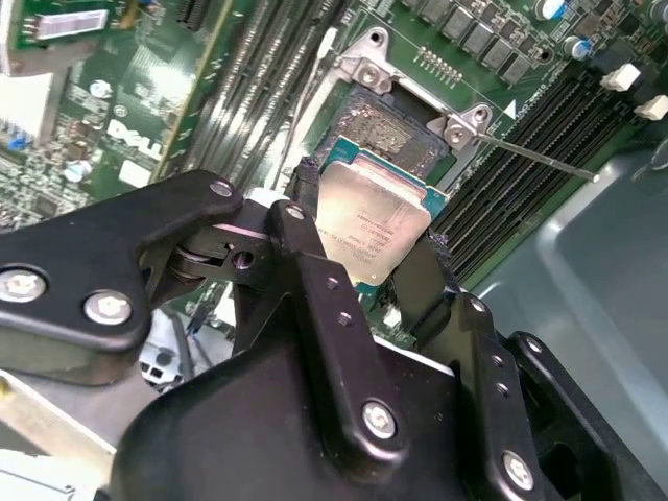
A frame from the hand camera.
Please report the distance between the lens and the cpu seen at (x=372, y=221). In metres, please.
=> approximately 0.147 metres
Please report the distance between the lens and the open socket seen at (x=391, y=130). In metres, please.
=> approximately 0.185 metres
Please report the distance between the lens and the point at (x=631, y=384). In metres, please.
=> approximately 0.135 metres
Please report the distance between the lens and the point at (x=60, y=38). In metres, please.
=> approximately 0.126 metres
Please report the distance between the lens and the point at (x=428, y=247). In metres, please.
=> approximately 0.145 metres
Please report the distance between the lens and the point at (x=67, y=181). In metres, please.
=> approximately 0.210 metres
